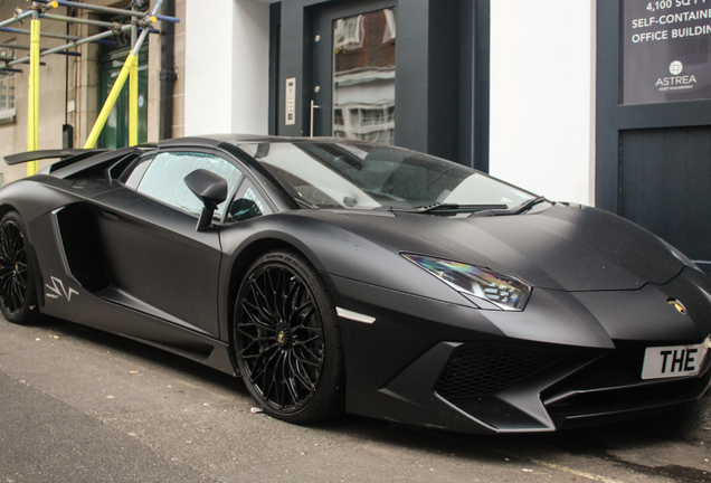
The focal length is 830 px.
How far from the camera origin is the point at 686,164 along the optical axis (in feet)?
19.0

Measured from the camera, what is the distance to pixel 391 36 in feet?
25.4

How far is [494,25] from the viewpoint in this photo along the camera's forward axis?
6.84 m

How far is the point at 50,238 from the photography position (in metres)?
4.57

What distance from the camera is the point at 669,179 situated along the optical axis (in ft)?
19.4

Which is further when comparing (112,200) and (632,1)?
(632,1)

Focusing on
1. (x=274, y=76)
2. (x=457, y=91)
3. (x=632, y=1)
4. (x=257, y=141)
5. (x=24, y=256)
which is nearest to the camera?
(x=257, y=141)

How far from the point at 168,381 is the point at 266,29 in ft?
21.4

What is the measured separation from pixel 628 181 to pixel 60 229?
3.96 metres

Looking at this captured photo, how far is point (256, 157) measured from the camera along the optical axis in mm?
3707

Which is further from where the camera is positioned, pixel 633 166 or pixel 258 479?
pixel 633 166

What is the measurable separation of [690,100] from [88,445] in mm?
4637

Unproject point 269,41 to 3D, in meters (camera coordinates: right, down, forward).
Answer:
(-0.98, -2.29, 9.59)

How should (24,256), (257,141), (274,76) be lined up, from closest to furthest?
1. (257,141)
2. (24,256)
3. (274,76)

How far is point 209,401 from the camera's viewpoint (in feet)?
11.3

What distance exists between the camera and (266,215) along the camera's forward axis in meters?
3.35

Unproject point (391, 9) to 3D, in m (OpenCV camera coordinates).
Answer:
(0.34, -2.15, 7.74)

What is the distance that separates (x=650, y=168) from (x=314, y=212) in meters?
3.62

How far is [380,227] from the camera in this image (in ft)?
9.92

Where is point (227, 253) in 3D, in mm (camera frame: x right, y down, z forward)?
(-522, 48, 3404)

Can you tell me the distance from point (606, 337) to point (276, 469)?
3.68ft

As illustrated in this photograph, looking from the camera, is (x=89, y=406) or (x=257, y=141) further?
(x=257, y=141)

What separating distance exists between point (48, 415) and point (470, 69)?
509cm
